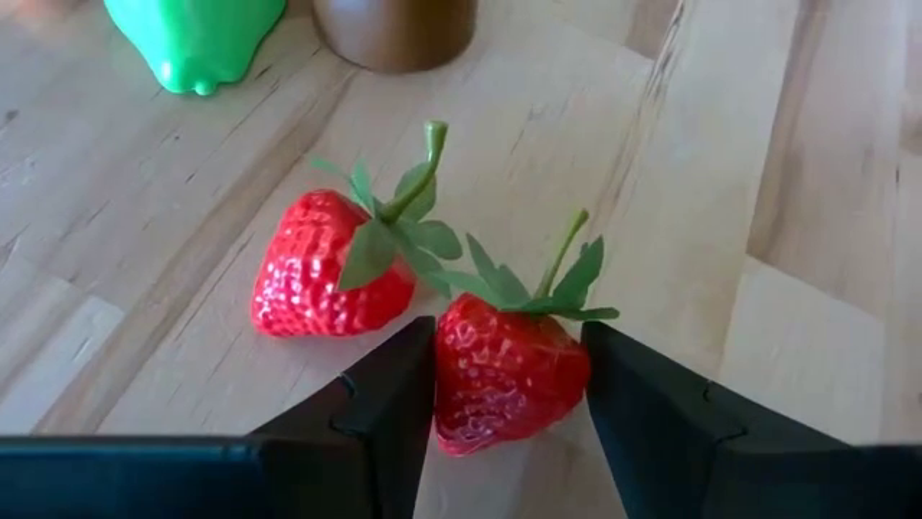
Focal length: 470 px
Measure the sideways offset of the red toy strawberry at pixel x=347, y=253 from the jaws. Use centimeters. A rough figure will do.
3 left
